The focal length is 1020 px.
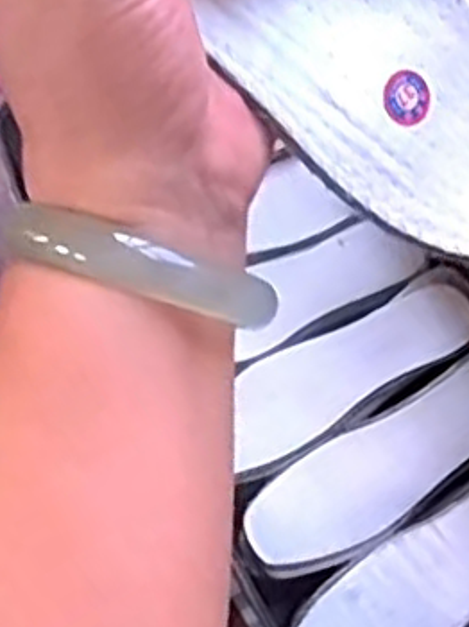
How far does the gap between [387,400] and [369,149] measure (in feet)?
1.487

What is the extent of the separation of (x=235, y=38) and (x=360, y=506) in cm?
47.9

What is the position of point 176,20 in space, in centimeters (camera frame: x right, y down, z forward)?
(-1.4, -6.9, 24.0)

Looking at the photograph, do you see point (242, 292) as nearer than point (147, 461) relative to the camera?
No

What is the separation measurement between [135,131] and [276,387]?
50.5 centimetres

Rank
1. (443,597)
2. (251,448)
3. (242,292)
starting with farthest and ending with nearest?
(251,448)
(443,597)
(242,292)

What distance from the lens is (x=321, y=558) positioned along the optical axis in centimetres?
67.7

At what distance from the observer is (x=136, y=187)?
0.246 m

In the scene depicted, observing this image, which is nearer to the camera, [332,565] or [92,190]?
[92,190]

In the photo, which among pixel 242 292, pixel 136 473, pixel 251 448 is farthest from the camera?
pixel 251 448

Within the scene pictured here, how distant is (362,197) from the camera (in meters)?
0.283

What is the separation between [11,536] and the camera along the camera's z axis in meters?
0.231

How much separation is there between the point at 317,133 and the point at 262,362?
1.573 feet

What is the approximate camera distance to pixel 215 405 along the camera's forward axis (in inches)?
10.55

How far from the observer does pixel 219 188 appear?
0.859 feet

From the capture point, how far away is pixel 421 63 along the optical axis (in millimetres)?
288

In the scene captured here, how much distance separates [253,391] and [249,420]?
0.074 feet

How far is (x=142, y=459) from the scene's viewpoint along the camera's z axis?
0.240 meters

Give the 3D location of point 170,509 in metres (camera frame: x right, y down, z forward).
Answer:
(-0.015, 0.046, 0.246)

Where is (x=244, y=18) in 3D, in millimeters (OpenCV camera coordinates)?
(3, -79, 269)

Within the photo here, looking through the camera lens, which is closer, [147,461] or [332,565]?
[147,461]

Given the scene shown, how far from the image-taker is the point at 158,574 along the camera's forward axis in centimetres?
24.0
